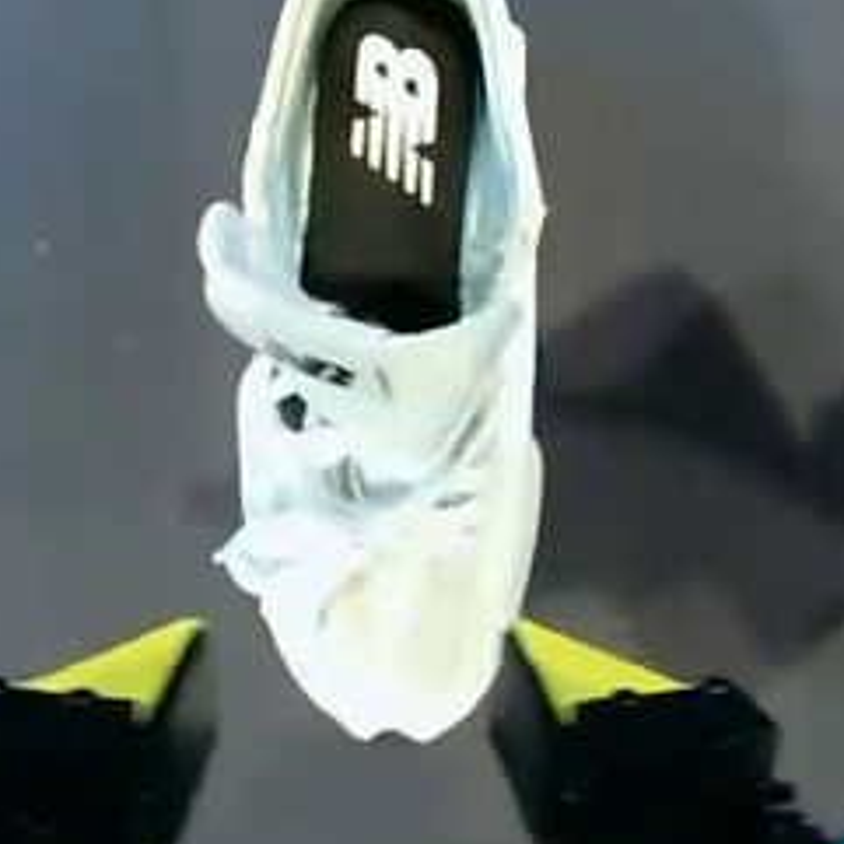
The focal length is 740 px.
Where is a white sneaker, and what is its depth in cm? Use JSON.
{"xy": [369, 260], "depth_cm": 25.7}
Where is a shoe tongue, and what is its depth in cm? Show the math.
Pixel: (376, 379)
Edge pixels: (208, 287), (473, 388)
Size in pixels = sqrt((473 - 208)^2 + (388 - 287)^2) = 284 px
Actual size ≈ 7.7 cm
Distance from the camera = focal length * actual size / size in pixels = 740 * 7.7 / 284 = 20.1 cm
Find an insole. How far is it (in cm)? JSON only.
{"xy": [400, 57], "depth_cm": 24.7}
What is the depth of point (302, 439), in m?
0.22
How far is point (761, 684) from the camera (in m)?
0.26
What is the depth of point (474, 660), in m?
0.23
